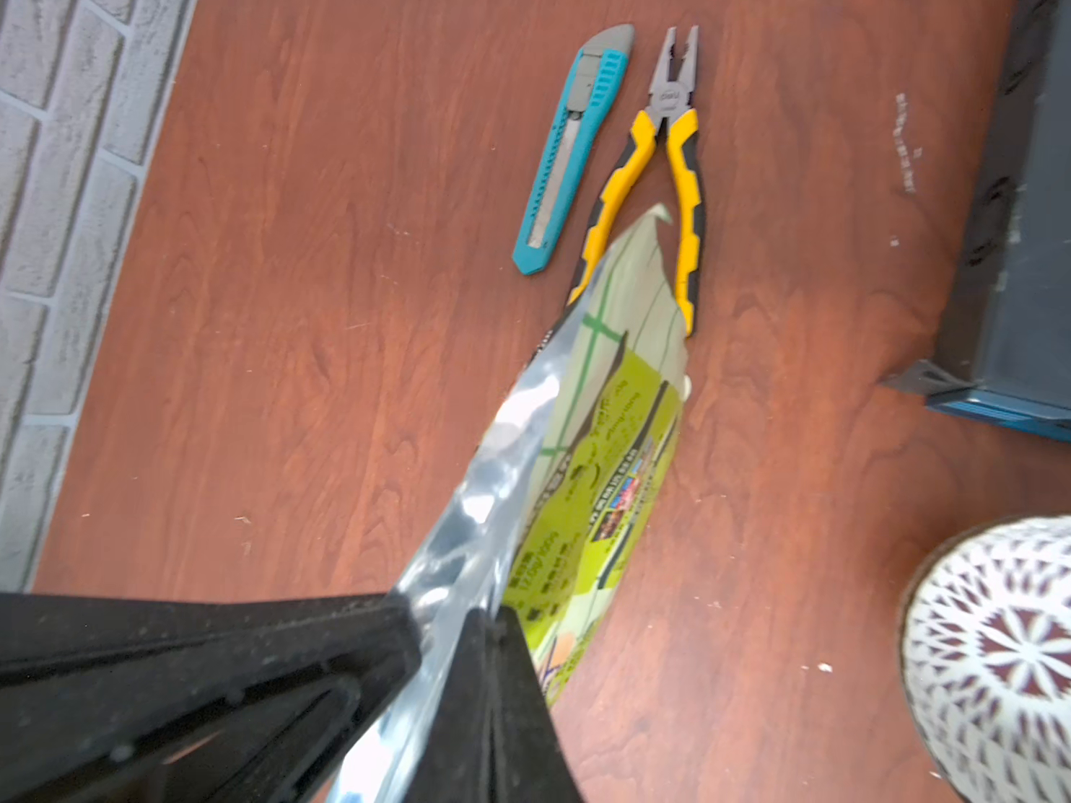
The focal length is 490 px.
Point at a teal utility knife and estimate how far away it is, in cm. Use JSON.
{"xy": [599, 68], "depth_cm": 31.9}
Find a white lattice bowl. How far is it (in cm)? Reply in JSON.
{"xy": [1056, 630], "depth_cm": 18.2}
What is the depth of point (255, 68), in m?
0.471
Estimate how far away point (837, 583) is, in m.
0.240
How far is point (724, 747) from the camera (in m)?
0.247
